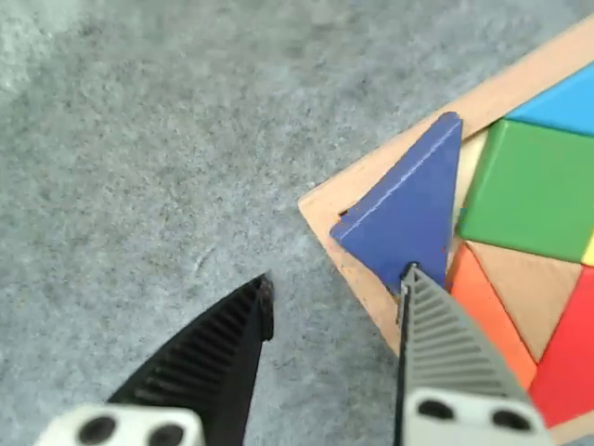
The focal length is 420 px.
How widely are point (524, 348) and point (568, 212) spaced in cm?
4.5

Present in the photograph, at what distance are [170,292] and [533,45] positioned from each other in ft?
0.449

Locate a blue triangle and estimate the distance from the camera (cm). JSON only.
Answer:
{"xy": [408, 209], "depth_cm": 11.6}

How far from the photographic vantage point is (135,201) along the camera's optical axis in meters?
0.141

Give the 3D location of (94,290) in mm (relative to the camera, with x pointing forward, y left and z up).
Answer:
(152, 73, -24)

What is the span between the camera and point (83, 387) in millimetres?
164

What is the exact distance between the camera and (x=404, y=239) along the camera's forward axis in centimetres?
11.8

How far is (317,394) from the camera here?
0.156 meters

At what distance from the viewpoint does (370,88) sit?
4.88 inches

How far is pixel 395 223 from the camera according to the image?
117mm

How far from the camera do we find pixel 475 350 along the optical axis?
8.8 centimetres

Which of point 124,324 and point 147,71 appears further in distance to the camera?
point 124,324

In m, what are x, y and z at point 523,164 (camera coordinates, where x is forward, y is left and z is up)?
(0.117, -0.063, 0.016)

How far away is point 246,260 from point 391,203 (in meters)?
0.055

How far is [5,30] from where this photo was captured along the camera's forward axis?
12.9 centimetres

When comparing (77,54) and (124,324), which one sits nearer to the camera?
(77,54)

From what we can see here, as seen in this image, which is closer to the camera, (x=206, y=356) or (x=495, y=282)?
(x=206, y=356)

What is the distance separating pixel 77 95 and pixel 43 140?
0.020 m
